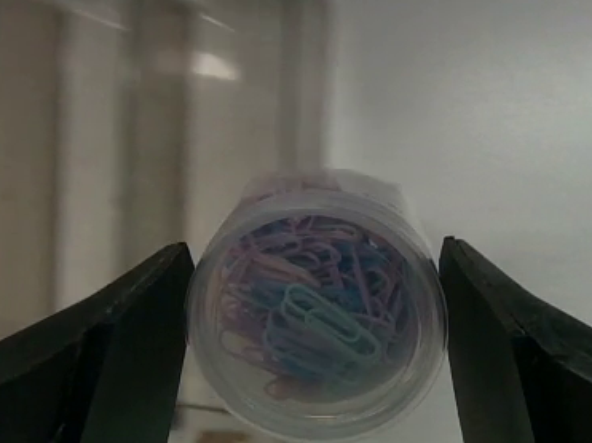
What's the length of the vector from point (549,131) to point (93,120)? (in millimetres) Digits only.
236
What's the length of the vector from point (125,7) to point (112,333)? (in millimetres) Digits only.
279
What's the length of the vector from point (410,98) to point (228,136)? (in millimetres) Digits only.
95
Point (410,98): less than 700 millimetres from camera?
Yes
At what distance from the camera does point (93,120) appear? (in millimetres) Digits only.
346
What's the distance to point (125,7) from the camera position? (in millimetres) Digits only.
336
